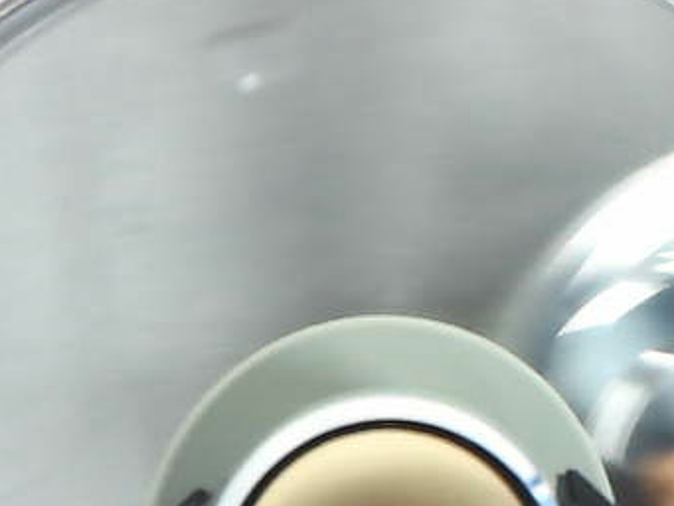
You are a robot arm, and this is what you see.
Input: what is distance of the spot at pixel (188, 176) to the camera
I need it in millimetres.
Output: ~433 millimetres
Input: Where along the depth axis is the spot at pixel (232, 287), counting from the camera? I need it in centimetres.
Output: ~41.8 centimetres
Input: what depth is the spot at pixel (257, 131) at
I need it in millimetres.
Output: ~437 millimetres
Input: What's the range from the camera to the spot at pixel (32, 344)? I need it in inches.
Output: ~16.4 inches
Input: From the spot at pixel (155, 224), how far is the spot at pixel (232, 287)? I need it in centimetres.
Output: ~4.8 centimetres
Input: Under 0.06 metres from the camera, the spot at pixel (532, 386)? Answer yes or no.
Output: no
